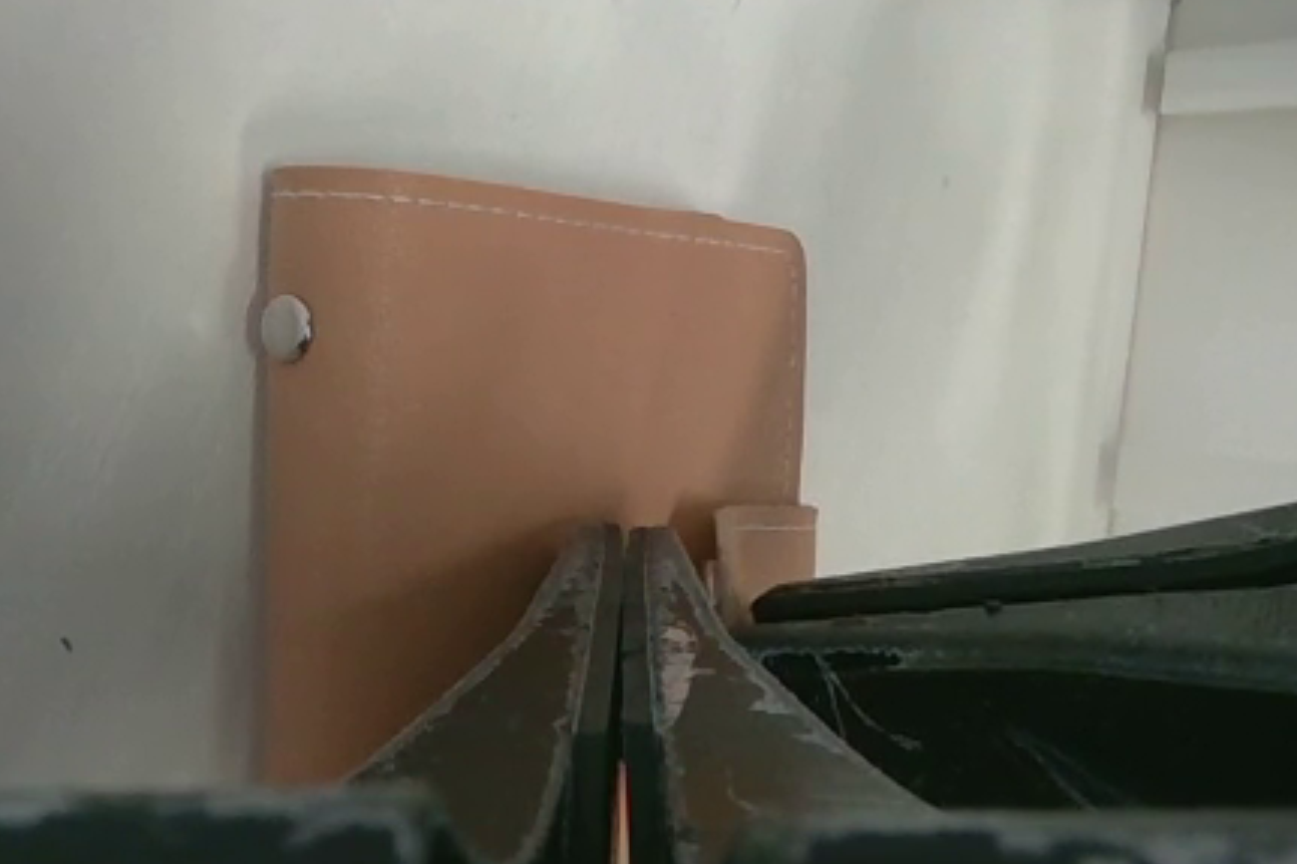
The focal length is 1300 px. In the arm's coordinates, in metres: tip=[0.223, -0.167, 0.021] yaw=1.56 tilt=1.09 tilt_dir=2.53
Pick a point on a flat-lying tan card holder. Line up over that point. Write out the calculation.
Flat-lying tan card holder: at (543, 377)
Spot straight below the gripper: (623, 557)
Gap right in the picture ≈ -0.008 m
Gap up in the picture ≈ 0.021 m
Picture right, in the arm's axes = (cos(yaw), sin(yaw)) = (cos(1.56), sin(1.56)) = (0.011, 1.000)
Picture up, in the arm's axes = (-sin(yaw), cos(yaw)) = (-1.000, 0.011)
Move = gap right · picture right + gap up · picture up = -0.008 · (0.011, 1.000) + 0.021 · (-1.000, 0.011) = (-0.021, -0.008) m
New position = tip + move = (0.223, -0.167) + (-0.021, -0.008) = (0.202, -0.175) m
Length of the move = √((-0.021)² + (-0.008)²) = 0.022 m
Lined up already (within 0.02 m)? 0.022 ≥ 0.02, so no
